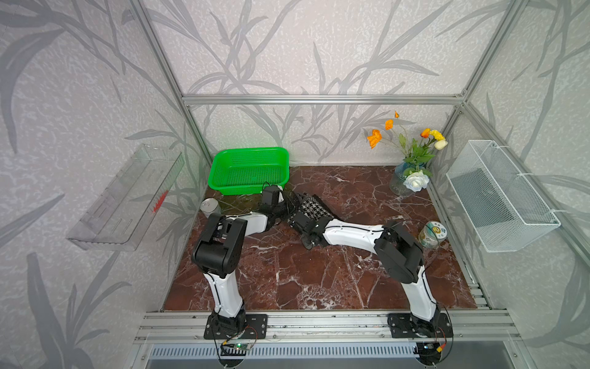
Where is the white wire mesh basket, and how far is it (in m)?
(496, 209), 0.875 m
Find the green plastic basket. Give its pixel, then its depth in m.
(232, 171), 1.207 m
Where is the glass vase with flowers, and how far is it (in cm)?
(411, 175), 83.0 cm
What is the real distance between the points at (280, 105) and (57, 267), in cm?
85.8
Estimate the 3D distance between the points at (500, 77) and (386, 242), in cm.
78.2
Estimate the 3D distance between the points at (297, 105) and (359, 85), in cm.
27.5
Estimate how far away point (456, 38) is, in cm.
81.0
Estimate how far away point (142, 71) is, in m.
0.766
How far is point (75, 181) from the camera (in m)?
0.560
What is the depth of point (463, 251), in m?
0.970
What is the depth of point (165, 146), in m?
0.894
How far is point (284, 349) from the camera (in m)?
0.717
